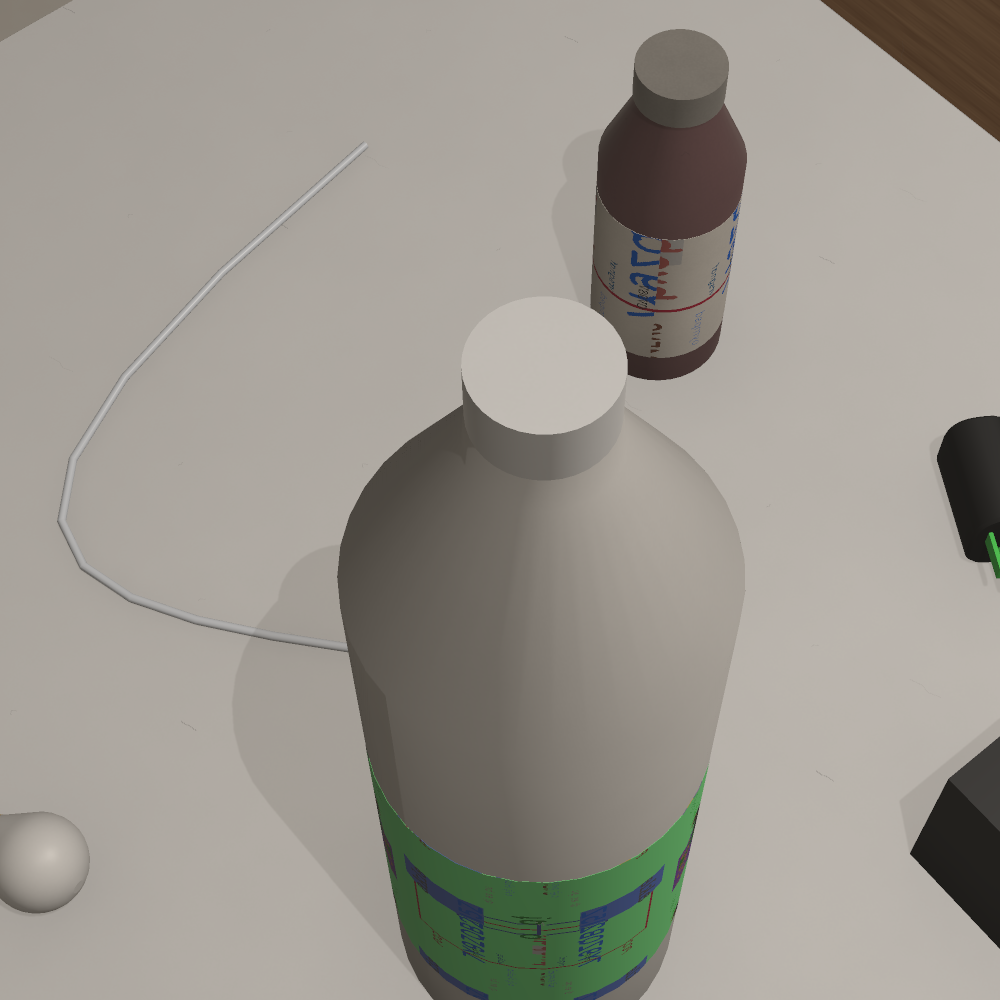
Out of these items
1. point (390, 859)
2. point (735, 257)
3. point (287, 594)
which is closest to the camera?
point (390, 859)

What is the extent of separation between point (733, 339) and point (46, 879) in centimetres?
31.9

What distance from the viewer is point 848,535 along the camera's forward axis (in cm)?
67.8

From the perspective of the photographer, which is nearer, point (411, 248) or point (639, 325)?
point (639, 325)

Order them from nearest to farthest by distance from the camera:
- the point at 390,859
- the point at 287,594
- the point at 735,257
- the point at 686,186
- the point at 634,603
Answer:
the point at 634,603, the point at 390,859, the point at 686,186, the point at 287,594, the point at 735,257

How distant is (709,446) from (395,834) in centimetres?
26.1

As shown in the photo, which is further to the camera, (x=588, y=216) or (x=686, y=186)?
(x=588, y=216)

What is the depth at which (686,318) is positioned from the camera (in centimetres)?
68.0

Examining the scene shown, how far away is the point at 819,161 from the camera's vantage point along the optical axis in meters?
0.764

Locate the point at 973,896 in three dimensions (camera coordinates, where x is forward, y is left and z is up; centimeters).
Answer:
(59.6, -14.9, -12.4)

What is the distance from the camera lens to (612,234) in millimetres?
651

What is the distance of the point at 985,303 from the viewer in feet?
2.388

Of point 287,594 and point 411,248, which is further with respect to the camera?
point 411,248

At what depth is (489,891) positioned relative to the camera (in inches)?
18.35

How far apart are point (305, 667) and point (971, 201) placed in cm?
32.4

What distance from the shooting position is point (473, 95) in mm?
783

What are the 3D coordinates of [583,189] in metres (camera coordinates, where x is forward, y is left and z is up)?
(0.758, -0.033, 0.124)

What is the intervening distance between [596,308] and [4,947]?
0.303m

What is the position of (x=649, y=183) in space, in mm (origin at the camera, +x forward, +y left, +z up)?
(622, -49, 104)

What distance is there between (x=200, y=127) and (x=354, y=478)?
0.181 meters

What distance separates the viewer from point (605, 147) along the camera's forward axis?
0.634m

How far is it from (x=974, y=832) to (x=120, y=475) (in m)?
0.326

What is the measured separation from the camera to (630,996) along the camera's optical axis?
0.580 meters
